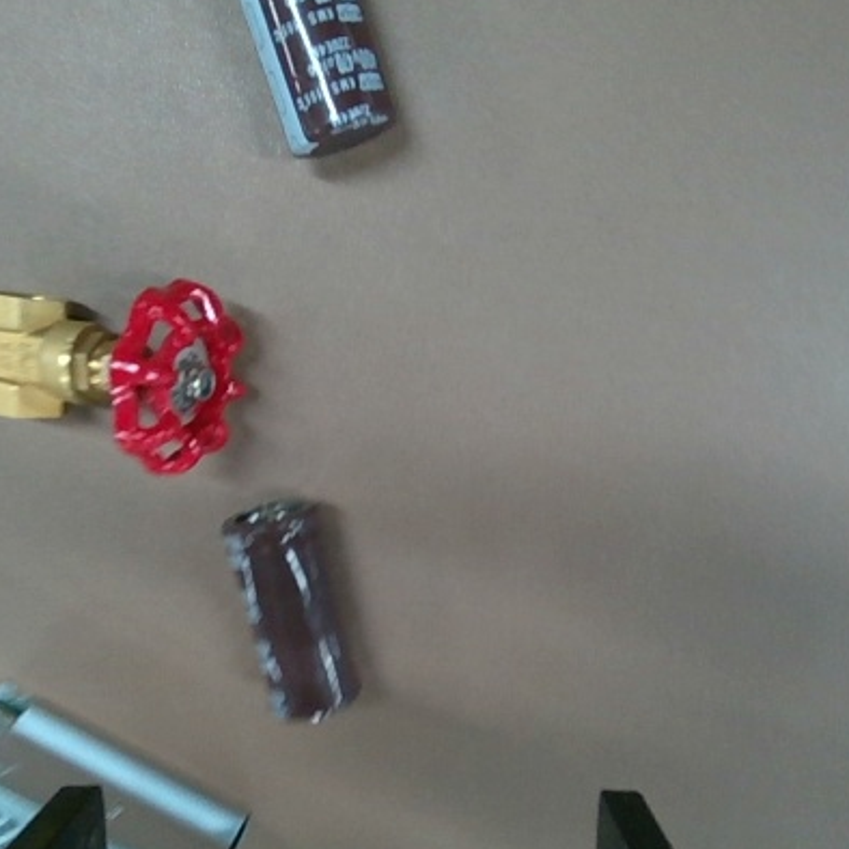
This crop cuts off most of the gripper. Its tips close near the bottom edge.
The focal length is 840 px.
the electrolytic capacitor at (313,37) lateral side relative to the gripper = left
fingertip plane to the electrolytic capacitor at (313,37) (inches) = 2
